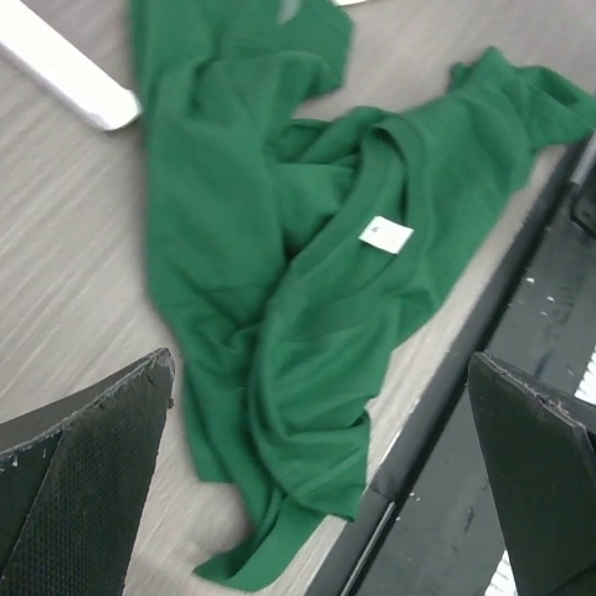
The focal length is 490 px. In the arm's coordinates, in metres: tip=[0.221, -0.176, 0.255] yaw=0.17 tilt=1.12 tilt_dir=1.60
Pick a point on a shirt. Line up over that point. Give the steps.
Shirt: pixel (317, 410)
Going straight down, the gripper lands at: (247, 387)
Error right in the image ≈ 0.048 m
Error up in the image ≈ -0.015 m
Image right, in the arm's axes = (cos(yaw), sin(yaw)) = (cos(0.17), sin(0.17)) = (0.986, 0.169)
Image up, in the arm's axes = (-sin(yaw), cos(yaw)) = (-0.169, 0.986)
Move = error right × image right + error up × image up = 0.048 × (0.986, 0.169) + (-0.015) × (-0.169, 0.986) = (0.050, -0.007) m
New position = tip + move = (0.221, -0.176) + (0.050, -0.007) = (0.271, -0.183) m
Length of the move = √(0.050² + (-0.007)²) = 0.050 m
Already lined up (within 0.02 m)? 0.050 ≥ 0.02, so no
